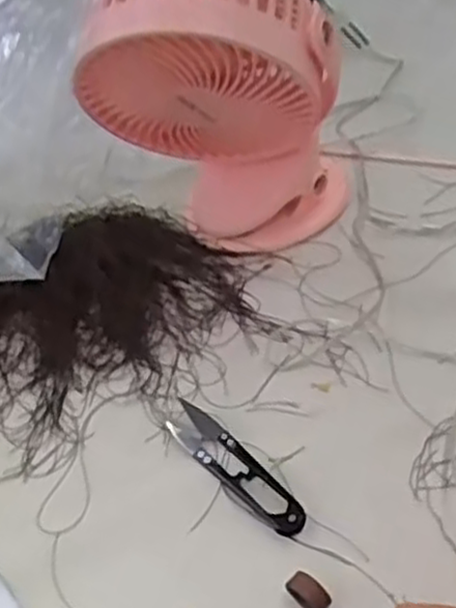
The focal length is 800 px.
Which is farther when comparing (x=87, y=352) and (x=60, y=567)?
(x=87, y=352)

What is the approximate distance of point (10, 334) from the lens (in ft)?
1.61

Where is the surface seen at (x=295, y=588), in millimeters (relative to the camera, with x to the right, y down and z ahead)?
(31, 129, 353)

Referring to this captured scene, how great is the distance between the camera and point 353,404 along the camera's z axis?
1.417 ft

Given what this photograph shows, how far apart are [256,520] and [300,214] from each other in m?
0.22

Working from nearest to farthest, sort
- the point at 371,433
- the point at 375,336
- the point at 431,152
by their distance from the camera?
the point at 371,433, the point at 375,336, the point at 431,152

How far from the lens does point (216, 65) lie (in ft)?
1.35

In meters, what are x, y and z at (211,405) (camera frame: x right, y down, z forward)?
(-0.009, 0.057, 0.440)

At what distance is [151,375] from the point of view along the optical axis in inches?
18.17

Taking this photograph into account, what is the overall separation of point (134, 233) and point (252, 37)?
166mm

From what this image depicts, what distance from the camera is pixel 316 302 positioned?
47.7 centimetres

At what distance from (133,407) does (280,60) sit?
0.20 m

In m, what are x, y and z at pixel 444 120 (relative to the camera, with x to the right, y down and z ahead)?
(0.156, -0.132, 0.591)

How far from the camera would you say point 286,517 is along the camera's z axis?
0.38 meters

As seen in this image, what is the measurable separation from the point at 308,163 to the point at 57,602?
295 millimetres

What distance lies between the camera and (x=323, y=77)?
434mm

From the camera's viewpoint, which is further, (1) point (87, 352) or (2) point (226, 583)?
(1) point (87, 352)

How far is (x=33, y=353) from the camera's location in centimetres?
48.1

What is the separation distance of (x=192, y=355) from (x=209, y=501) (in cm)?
10.0

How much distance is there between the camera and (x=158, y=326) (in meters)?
0.48

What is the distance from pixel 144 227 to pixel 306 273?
0.11 meters

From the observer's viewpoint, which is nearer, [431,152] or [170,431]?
[170,431]

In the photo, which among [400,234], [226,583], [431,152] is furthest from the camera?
[431,152]
